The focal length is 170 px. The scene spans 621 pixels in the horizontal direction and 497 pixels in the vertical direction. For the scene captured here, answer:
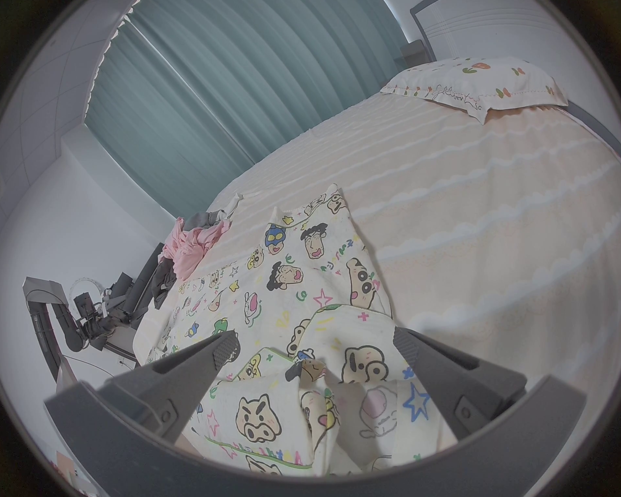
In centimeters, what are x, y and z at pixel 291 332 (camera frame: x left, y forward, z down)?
(2.2, 17.9, 9.5)

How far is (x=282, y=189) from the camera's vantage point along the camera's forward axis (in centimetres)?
45.7

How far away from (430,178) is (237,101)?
5.322 feet

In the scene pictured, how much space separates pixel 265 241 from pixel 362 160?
0.26 meters

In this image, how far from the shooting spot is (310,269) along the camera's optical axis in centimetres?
20.8

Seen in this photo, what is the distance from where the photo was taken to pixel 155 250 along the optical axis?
1846 millimetres

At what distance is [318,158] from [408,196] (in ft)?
1.19

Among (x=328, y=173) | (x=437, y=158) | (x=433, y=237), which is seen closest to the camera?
(x=433, y=237)

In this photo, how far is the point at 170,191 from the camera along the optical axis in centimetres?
177.6

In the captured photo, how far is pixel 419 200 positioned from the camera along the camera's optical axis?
18.3 centimetres

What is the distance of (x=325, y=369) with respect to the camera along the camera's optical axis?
121mm

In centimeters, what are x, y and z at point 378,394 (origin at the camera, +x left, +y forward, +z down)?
(-4.8, 9.1, 10.3)

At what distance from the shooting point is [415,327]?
116 millimetres

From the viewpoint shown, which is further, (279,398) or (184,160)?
(184,160)

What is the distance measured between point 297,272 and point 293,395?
0.473 feet

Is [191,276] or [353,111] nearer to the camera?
[191,276]

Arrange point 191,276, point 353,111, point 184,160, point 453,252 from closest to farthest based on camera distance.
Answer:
point 453,252 → point 191,276 → point 353,111 → point 184,160

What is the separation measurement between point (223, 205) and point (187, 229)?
0.35m

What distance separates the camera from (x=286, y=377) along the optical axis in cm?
11.1

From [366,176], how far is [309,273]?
0.648 feet

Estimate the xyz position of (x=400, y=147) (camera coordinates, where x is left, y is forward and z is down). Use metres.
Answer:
(-0.175, 0.275, -0.196)

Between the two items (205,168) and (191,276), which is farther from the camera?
(205,168)

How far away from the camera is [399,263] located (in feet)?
0.52
